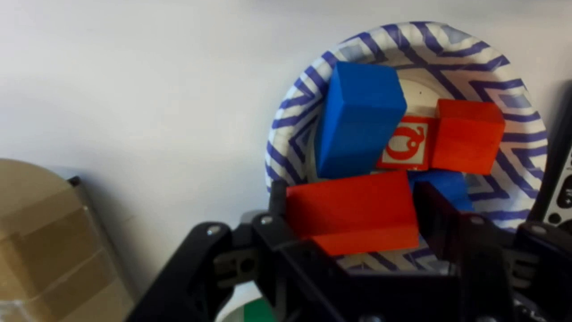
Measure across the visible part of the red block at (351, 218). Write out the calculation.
Actual span ≈ 3.7 cm
Edge pixels: (345, 178), (356, 252)
Apparent span = sqrt((356 - 345)^2 + (252 - 178)^2) = 75 px
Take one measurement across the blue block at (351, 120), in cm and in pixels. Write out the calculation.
Actual span ≈ 3.8 cm
Edge pixels: (321, 113), (393, 132)
Apparent span = sqrt((393 - 321)^2 + (132 - 113)^2) = 74 px
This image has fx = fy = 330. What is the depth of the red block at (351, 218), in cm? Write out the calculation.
Depth = focal length * actual span / apparent span = 330 * 3.7 / 75 = 16.3 cm
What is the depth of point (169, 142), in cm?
20.9
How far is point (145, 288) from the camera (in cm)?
23.6
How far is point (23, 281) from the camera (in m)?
0.159
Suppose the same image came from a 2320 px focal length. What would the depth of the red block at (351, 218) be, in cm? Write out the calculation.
Depth = focal length * actual span / apparent span = 2320 * 3.7 / 75 = 114.5 cm
